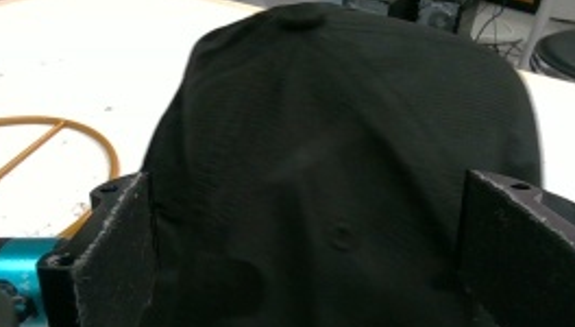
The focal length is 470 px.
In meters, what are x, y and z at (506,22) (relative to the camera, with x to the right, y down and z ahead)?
(1.086, -0.699, 2.451)

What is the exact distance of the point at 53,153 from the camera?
1.004 feet

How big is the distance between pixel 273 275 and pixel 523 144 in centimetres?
8.8

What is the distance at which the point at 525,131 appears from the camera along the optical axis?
0.500 feet

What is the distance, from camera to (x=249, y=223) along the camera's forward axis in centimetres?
12.6

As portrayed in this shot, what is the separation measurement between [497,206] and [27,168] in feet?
0.946

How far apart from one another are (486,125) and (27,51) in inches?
17.50

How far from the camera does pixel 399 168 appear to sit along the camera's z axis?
0.126 meters

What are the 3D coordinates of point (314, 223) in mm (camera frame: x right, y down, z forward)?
(7, 16, 122)

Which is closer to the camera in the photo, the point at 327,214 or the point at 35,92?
the point at 327,214

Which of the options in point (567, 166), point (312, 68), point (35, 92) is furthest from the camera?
point (35, 92)

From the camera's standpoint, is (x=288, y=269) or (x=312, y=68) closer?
(x=288, y=269)

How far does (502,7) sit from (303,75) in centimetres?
287.0

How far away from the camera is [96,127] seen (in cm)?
33.5

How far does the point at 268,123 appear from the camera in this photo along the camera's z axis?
0.447 ft

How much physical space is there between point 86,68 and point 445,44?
13.69 inches

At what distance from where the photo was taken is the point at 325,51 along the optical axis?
0.148 m

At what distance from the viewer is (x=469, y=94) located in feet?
0.490

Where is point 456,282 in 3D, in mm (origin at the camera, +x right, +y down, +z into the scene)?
(43, 30, 123)

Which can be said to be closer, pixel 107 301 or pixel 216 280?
pixel 107 301

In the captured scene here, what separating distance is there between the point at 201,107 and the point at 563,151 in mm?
279

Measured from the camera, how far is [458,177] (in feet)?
0.428

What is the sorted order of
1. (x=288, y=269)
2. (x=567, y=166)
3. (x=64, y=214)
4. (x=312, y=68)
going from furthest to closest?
(x=567, y=166) → (x=64, y=214) → (x=312, y=68) → (x=288, y=269)
